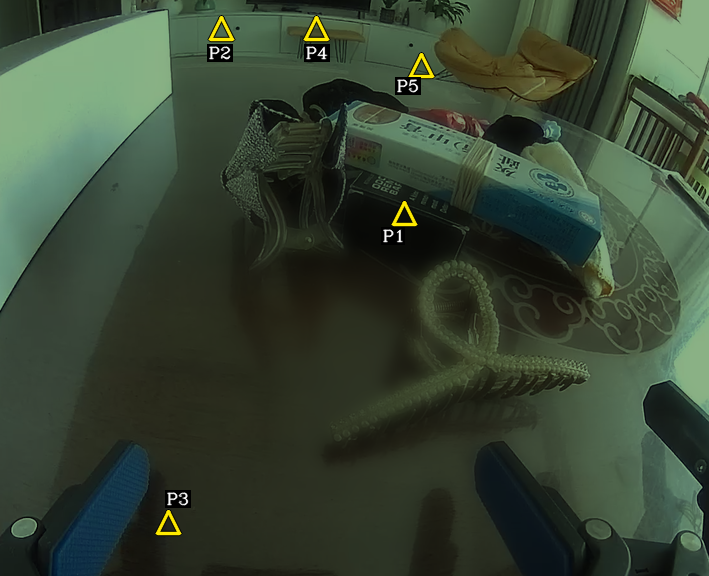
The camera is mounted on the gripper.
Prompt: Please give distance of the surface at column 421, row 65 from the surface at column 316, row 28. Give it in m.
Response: 0.763 m

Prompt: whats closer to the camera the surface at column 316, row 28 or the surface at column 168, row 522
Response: the surface at column 168, row 522

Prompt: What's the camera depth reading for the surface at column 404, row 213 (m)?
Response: 0.168 m

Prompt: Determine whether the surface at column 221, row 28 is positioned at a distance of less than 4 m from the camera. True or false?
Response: true

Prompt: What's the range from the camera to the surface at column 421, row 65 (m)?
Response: 2.456 m

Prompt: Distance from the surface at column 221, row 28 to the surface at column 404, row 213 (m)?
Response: 2.895 m

